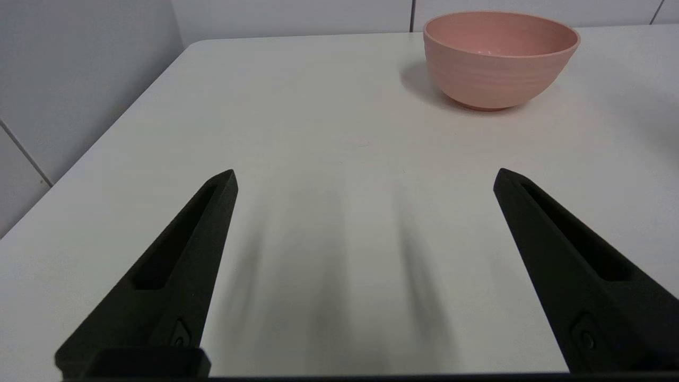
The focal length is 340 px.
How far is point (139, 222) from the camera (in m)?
0.257
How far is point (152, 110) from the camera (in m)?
0.395
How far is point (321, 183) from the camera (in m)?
0.284
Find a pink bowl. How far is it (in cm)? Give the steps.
Pixel: (498, 58)
Opposite edges: (426, 61), (568, 61)
Span in pixels = 568 - 426 = 142 px
Actual span ~ 12.8 cm
Distance from the camera = focal length * actual span / span in pixels = 340 * 12.8 / 142 = 30.6 cm
